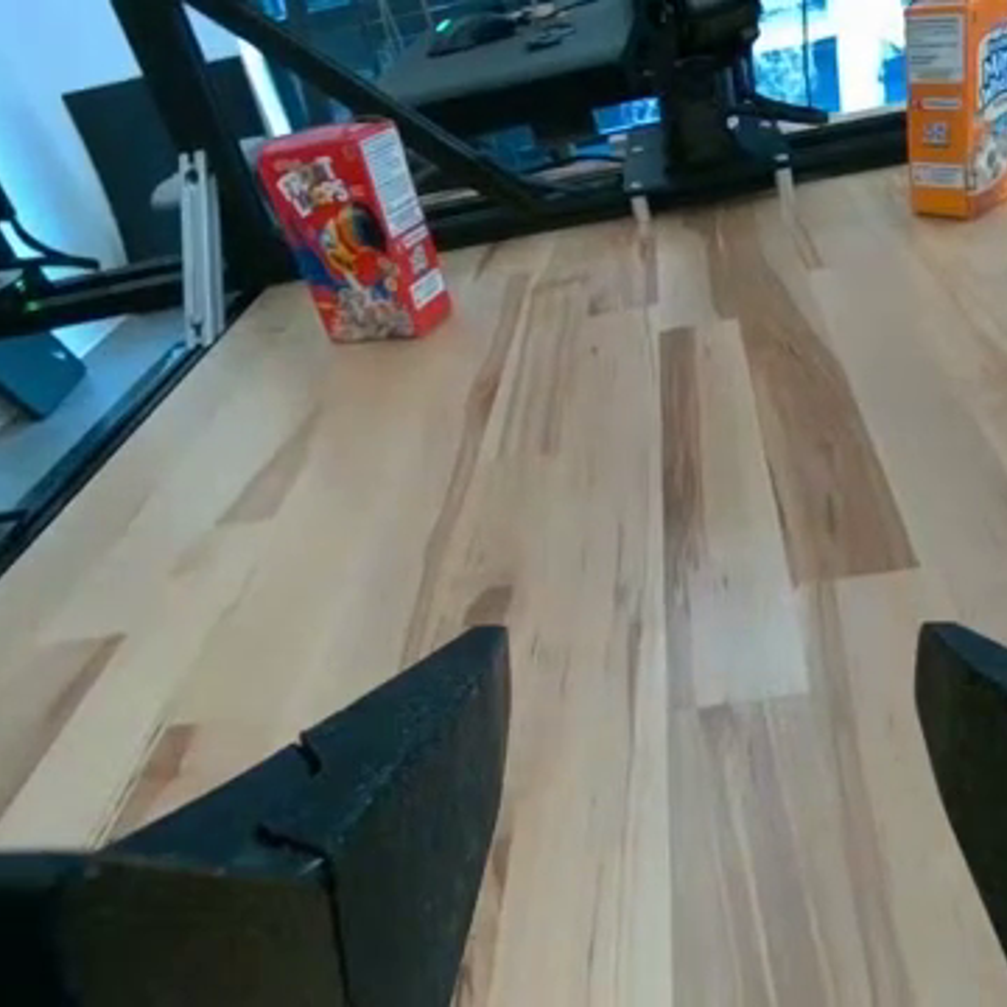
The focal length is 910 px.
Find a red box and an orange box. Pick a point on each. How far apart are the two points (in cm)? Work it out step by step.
Red box: at (337, 183), depth ≈ 52.6 cm
Orange box: at (960, 163), depth ≈ 53.8 cm
Offset across the image ≈ 36.8 cm
Depth offset = 53.8 − 52.6 = 1.2 cm
Total distance = √(offset across the image² + depth offset²) = √(36.8² + 1.2²) = 36.8 cm
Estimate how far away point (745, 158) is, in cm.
67.3
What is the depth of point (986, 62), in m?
0.514
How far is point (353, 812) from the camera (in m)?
0.064
